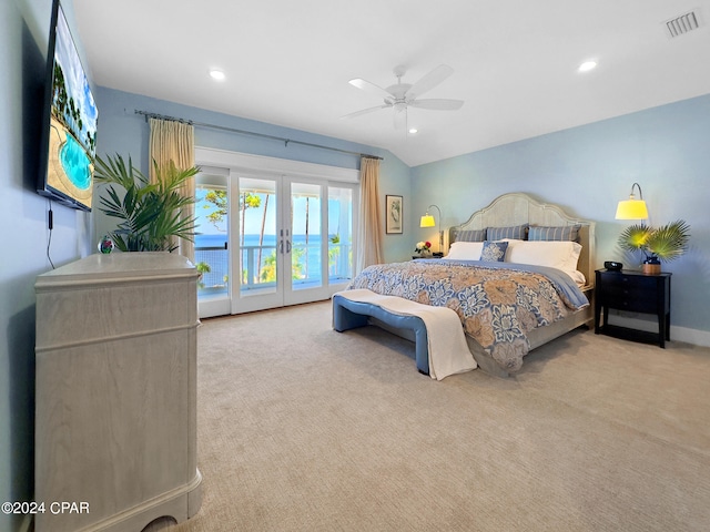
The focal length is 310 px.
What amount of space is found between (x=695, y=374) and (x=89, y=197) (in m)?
4.74

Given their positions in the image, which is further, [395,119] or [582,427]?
[395,119]

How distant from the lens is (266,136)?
4.51 meters

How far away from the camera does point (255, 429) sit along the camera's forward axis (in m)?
1.80

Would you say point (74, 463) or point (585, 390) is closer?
point (74, 463)

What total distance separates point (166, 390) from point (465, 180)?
5.31m

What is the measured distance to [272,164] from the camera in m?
4.57

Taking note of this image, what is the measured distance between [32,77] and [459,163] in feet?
17.4

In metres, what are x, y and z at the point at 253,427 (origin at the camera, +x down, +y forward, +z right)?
(0.96, 1.82, -0.60)

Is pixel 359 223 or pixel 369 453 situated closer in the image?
pixel 369 453

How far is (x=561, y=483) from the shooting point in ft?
4.49

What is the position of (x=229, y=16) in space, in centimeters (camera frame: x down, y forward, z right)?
(-192, 235, -96)

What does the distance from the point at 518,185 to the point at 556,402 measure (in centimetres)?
354

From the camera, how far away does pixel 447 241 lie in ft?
18.1

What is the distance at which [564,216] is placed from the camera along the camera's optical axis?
4078 mm

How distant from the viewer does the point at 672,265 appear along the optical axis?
3.30m

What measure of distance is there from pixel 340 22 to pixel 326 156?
275cm

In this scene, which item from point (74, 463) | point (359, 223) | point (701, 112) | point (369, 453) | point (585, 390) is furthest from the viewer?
point (359, 223)

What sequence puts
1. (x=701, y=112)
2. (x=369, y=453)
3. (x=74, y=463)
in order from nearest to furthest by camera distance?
(x=74, y=463), (x=369, y=453), (x=701, y=112)

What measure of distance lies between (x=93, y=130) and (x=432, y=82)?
259cm

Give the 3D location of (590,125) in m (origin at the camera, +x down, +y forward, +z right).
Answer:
(-1.77, 3.87, 2.97)

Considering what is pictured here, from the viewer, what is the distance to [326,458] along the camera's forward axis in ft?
5.09

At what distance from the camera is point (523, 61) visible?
295cm
